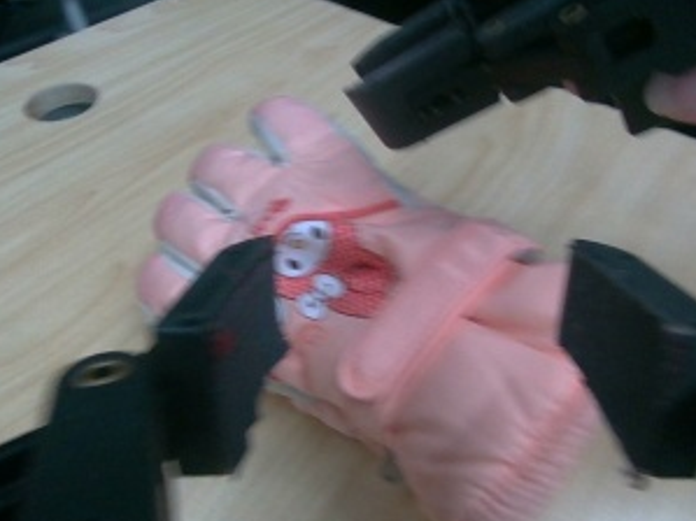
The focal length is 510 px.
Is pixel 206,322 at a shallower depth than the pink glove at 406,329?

Yes

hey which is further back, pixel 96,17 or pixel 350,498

pixel 96,17

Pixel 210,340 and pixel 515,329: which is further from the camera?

pixel 515,329

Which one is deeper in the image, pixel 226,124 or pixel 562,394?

pixel 226,124

